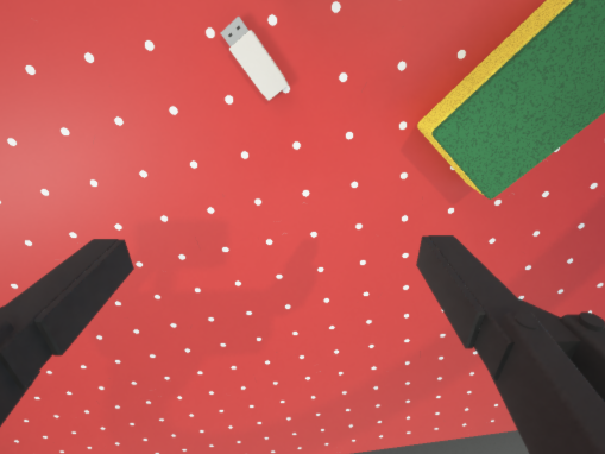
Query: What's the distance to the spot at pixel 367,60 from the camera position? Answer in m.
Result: The spot at pixel 367,60 sits about 0.180 m away.
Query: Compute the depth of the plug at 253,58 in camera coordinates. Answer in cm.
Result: It's roughly 17.2 cm from the lens.
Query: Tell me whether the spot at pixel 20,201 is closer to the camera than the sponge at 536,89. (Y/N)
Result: N
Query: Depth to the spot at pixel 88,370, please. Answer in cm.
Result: 32.1 cm, roughly.
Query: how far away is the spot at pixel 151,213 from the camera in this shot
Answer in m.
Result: Estimated at 0.230 m.
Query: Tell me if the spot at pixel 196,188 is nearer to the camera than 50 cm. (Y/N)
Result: Y
